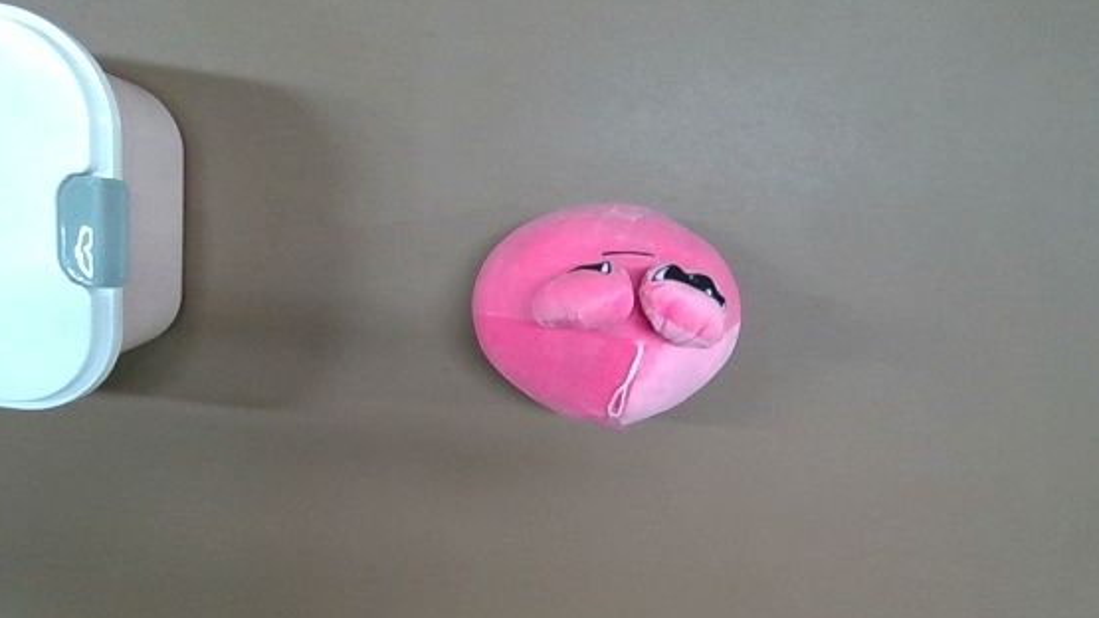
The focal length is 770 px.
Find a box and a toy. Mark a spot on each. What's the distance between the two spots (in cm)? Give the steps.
Box: at (18, 205), depth ≈ 45.2 cm
Toy: at (608, 313), depth ≈ 42.8 cm
Gap in the image plane ≈ 35.7 cm
Depth gap = 45.2 − 42.8 = 2.4 cm
Straight-line distance = √(gap in the image plane² + depth gap²) = √(35.7² + 2.4²) = 35.8 cm
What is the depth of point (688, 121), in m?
0.582
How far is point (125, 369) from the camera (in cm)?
63.2
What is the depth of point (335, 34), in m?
0.568
